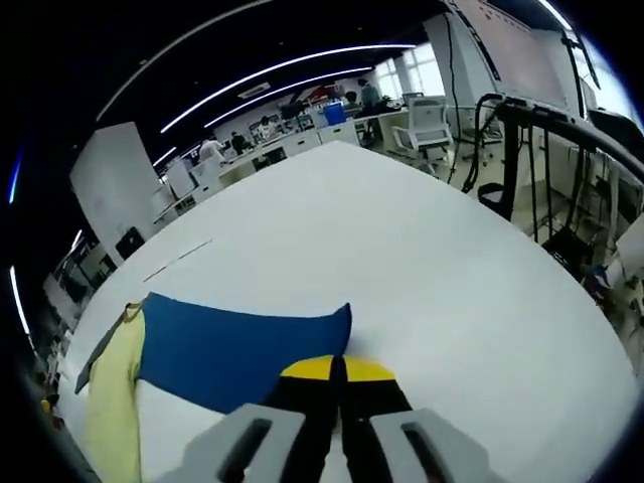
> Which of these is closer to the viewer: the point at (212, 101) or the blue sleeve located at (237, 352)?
the blue sleeve located at (237, 352)
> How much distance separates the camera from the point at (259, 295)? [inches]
9.2 inches
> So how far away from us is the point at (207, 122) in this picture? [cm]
429.6 centimetres
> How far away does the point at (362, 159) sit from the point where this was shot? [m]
0.529 metres
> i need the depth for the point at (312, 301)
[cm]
20.3 centimetres
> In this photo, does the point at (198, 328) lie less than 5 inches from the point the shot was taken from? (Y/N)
N
